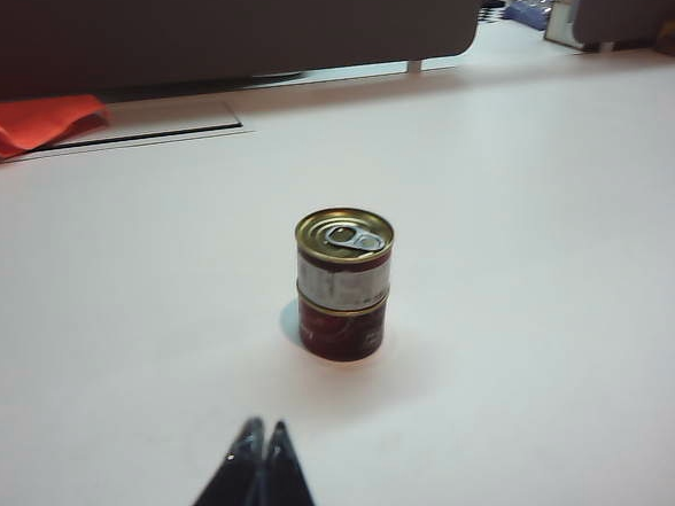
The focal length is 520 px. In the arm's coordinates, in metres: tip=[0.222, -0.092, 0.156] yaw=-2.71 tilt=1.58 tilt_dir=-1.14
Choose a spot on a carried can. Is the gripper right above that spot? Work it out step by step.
Carried can: at (344, 242)
Where the gripper would land: below the picture
Offset right in the picture ≈ 0.022 m
Offset up in the picture ≈ 0.174 m
Picture right, in the arm's axes = (cos(yaw), sin(yaw)) = (cos(-2.71), sin(-2.71)) = (-0.908, -0.418)
Picture up, in the arm's axes = (-sin(yaw), cos(yaw)) = (0.418, -0.908)
Move = offset right × picture right + offset up × picture up = 0.022 × (-0.908, -0.418) + 0.174 × (0.418, -0.908) = (0.053, -0.167) m
New position = tip + move = (0.222, -0.092) + (0.053, -0.167) = (0.275, -0.259) m
Length of the move = √(0.053² + (-0.167)²) = 0.175 m
Lined up (within 0.02 m)? 0.175 ≥ 0.02, so no
